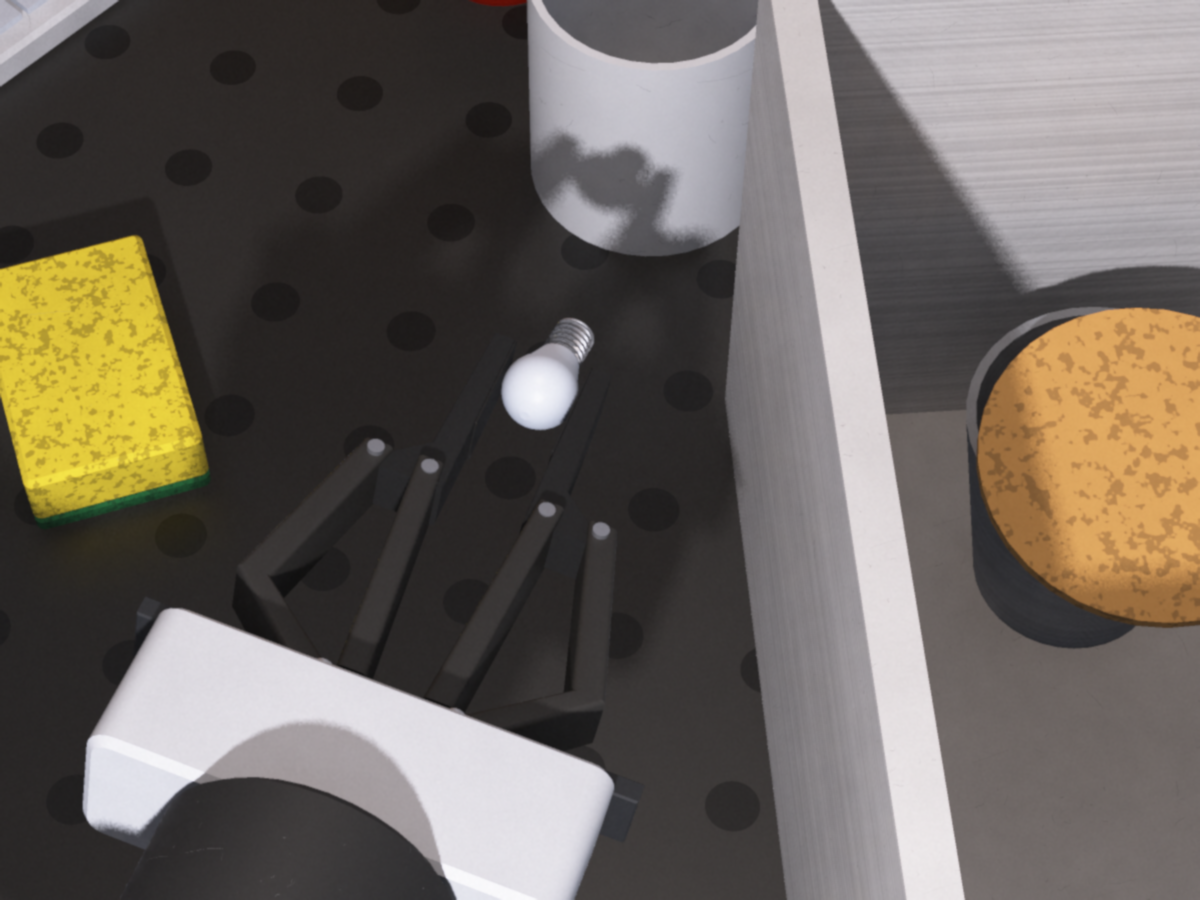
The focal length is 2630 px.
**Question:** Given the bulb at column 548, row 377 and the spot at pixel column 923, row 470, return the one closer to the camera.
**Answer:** bulb at column 548, row 377

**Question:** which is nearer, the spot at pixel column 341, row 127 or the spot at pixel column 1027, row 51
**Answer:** spot at pixel column 1027, row 51

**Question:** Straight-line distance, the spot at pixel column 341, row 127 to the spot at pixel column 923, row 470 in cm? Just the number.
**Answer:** 25.3

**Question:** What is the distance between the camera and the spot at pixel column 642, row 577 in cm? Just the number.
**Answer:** 86.3

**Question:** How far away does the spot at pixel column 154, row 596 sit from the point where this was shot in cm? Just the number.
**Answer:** 85.8

